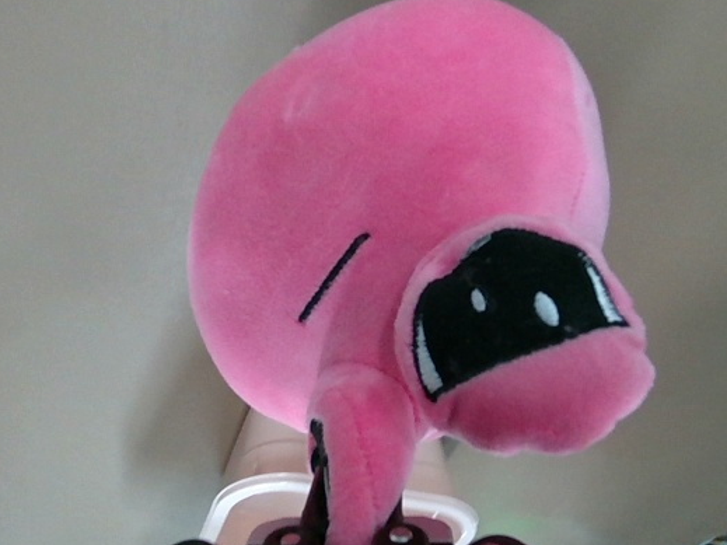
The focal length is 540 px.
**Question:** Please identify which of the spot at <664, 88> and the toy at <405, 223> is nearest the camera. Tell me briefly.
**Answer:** The toy at <405, 223> is closest.

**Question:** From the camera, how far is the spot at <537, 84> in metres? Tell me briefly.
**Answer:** The spot at <537, 84> sits about 0.17 meters away.

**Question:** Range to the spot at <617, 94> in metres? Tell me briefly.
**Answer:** Maybe 0.37 meters.

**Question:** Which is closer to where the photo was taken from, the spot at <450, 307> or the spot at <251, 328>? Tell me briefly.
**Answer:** The spot at <450, 307> is in front.

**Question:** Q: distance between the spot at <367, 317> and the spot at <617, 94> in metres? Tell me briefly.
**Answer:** I get 0.31 meters.

